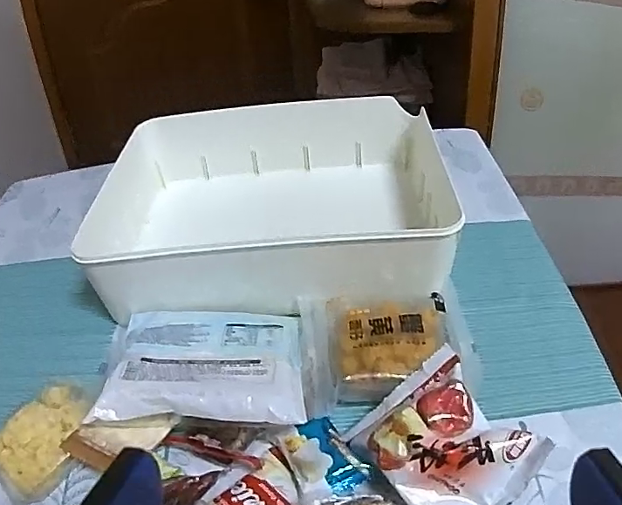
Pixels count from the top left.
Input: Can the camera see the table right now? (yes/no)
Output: Yes.
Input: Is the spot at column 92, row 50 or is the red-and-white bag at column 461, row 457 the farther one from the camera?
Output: The spot at column 92, row 50.
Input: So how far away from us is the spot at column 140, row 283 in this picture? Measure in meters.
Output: 0.416 m.
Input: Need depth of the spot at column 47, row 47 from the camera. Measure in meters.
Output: 1.540 m.
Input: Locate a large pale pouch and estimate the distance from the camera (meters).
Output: column 208, row 370, 0.352 m
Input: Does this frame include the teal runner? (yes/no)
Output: Yes.
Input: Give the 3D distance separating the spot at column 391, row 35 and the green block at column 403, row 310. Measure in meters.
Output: No green block in view.
